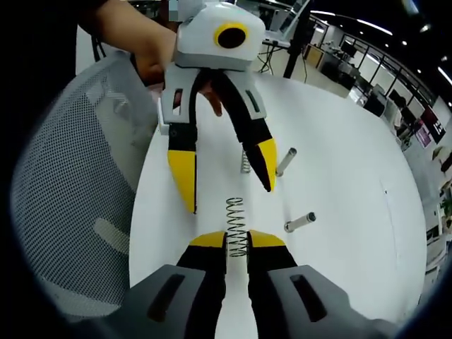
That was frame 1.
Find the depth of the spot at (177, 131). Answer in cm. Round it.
11 centimetres

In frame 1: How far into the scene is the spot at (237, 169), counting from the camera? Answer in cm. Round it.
23 centimetres

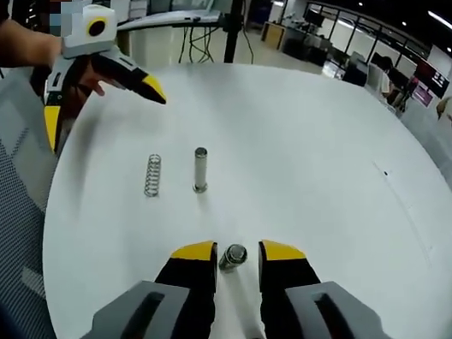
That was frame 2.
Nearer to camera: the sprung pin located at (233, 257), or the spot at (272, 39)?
The sprung pin located at (233, 257)

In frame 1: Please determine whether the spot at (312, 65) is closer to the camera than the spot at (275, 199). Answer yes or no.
No

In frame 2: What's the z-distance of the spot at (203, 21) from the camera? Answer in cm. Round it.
32 centimetres

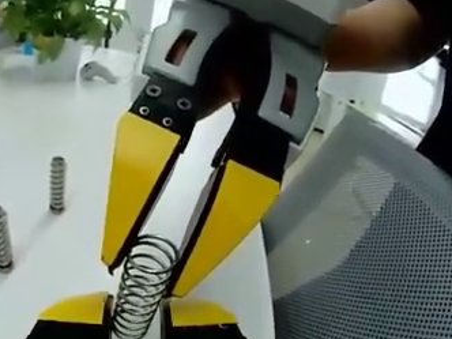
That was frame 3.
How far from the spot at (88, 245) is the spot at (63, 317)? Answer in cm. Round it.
16 centimetres

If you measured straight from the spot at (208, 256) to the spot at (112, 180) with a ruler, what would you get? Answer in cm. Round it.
4 centimetres

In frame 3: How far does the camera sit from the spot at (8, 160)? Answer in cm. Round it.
28 centimetres

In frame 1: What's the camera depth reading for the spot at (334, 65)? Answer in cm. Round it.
290 centimetres

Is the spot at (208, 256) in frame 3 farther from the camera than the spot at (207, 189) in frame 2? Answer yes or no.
No

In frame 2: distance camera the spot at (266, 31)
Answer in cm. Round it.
378 centimetres

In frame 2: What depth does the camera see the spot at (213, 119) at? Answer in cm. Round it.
30 centimetres

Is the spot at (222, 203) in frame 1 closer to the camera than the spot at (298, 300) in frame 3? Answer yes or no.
Yes

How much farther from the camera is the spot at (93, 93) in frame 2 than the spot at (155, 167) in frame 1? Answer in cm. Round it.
11 centimetres

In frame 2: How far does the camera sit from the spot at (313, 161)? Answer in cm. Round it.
26 centimetres

